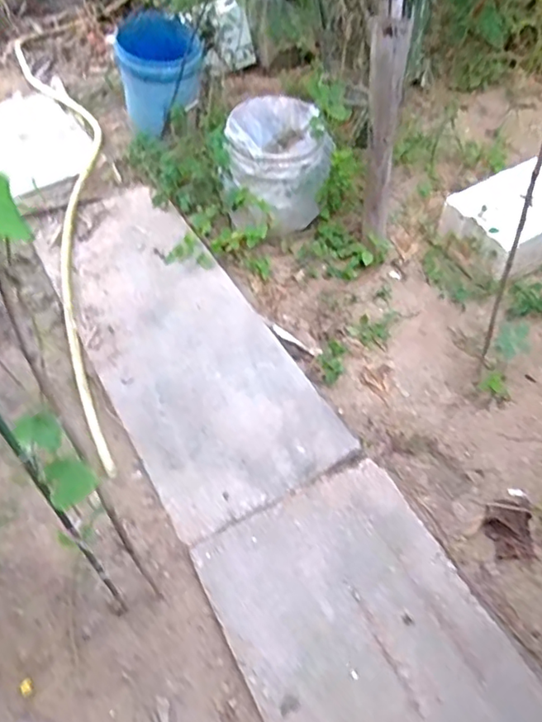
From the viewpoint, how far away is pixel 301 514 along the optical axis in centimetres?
130.2

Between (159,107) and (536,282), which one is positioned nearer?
(536,282)

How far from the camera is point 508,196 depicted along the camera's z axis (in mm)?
1685

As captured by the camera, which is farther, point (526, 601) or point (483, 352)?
point (483, 352)

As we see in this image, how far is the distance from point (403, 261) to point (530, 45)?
1.34 m

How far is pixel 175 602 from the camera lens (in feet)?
3.97

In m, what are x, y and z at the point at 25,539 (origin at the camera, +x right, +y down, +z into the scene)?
(-0.557, 0.403, 1.285)

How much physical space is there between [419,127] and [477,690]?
2.01 meters

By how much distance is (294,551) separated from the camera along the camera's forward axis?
1.25 metres

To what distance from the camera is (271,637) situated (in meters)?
1.15

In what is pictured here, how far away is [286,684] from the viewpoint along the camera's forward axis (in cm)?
110.1

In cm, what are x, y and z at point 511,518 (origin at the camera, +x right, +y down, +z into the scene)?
(57.3, 37.4, 134.9)

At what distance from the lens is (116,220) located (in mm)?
1902

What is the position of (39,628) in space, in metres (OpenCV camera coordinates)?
(-0.486, 0.560, 1.189)

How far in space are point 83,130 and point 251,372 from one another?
4.417 feet

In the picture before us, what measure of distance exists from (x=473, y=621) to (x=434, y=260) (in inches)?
42.70

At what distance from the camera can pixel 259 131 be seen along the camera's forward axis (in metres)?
1.74

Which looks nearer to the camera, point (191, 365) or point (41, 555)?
point (41, 555)

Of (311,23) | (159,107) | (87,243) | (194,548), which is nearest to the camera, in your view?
(194,548)

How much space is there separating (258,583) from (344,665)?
0.756 feet

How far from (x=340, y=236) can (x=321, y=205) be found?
0.392 feet

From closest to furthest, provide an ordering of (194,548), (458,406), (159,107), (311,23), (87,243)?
1. (194,548)
2. (458,406)
3. (87,243)
4. (159,107)
5. (311,23)

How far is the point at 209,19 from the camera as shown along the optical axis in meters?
2.06
